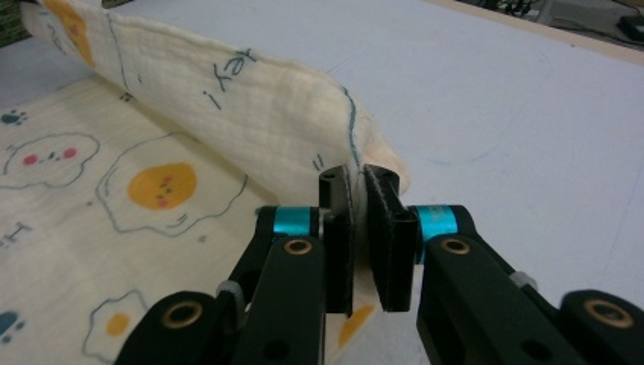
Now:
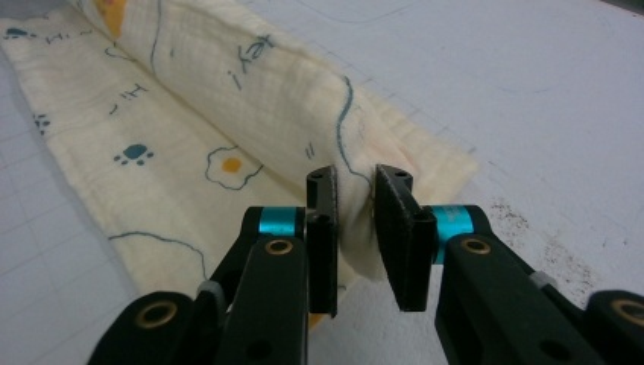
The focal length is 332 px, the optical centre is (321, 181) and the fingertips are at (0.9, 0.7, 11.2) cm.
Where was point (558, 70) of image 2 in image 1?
[497, 126]
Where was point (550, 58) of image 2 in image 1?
[488, 111]
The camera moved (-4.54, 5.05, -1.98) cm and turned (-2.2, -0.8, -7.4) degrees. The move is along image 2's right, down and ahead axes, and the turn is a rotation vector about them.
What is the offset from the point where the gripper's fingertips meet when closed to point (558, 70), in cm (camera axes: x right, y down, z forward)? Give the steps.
Match in image 1: (497, 126)
Lens distortion: small
Without the rotation = (497, 126) rotated by (2.2, 0.8, 7.4) degrees = (511, 136)
Parallax in y = 136 - 70 = 66 px
Pixels from centre = 136 - 181 = -45 px
Depth = (focal length * move down - pixels from centre * move ahead) / parallax = (332 * 5.05 - (-45) * (-1.98)) / 66 = (1676.6 - 89.1) / 66 = 1587.5 / 66 = 24.1 cm
Right of the camera ~ 17.4 cm
Down from the camera ~ -8.2 cm
From the fingertips = (right, down, depth) - fingertips = (17.4, -8.2, 24.1) - (0.9, 0.7, 11.2) = (16.5, -8.9, 12.9) cm
If I closed now, would that point be between the fingertips? no
